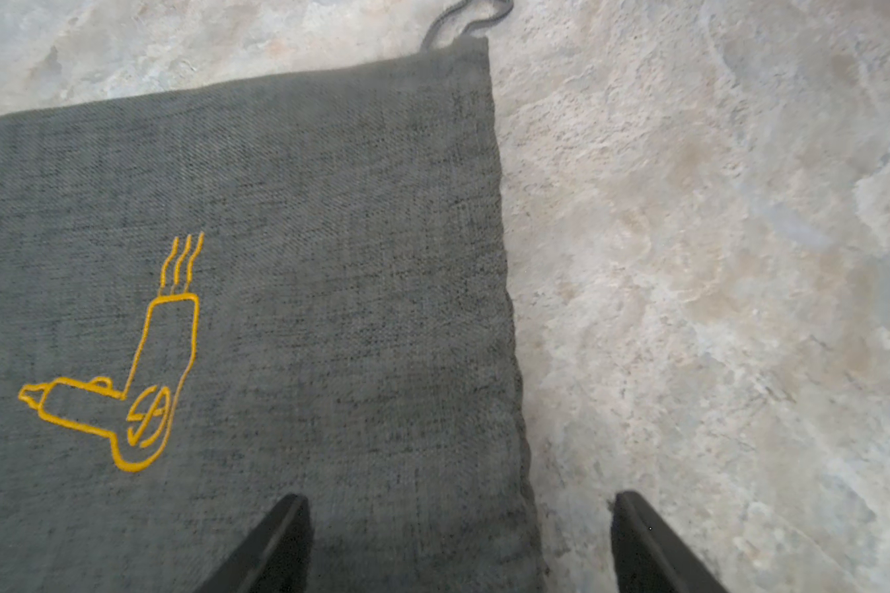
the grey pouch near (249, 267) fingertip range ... 96 millimetres
